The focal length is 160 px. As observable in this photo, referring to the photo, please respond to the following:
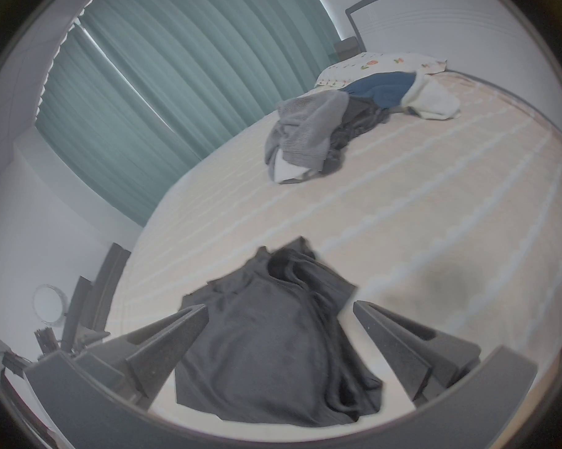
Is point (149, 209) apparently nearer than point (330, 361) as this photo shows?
No

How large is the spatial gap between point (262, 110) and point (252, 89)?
20.3 centimetres

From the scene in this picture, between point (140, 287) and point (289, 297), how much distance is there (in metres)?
0.635

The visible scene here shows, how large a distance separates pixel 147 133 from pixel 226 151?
1108mm

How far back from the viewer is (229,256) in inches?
11.85

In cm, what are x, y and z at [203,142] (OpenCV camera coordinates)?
(-75.4, -80.9, 136.1)

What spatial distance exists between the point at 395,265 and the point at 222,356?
9.74 inches

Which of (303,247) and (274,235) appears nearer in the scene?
(303,247)

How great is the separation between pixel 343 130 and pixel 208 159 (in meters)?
1.072

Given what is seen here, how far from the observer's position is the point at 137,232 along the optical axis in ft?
6.327

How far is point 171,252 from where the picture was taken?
0.464 m

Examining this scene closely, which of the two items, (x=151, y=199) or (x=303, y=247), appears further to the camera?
(x=151, y=199)

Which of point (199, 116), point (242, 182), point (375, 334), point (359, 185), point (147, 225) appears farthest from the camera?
point (199, 116)

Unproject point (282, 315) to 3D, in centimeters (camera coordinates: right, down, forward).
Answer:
(0.3, 10.5, 16.9)

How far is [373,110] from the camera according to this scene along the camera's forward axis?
0.300 metres

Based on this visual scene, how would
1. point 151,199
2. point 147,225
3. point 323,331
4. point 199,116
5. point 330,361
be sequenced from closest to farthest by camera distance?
point 330,361
point 323,331
point 147,225
point 199,116
point 151,199

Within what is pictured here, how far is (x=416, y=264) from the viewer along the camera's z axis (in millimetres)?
141

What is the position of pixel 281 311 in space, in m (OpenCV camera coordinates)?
(0.001, 0.102, 0.173)

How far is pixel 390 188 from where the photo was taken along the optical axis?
0.211m

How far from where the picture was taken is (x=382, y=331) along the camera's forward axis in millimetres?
59

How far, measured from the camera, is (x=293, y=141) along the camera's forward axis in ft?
0.886

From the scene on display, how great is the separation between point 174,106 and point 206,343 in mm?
1727

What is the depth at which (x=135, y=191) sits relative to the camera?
159.4 cm
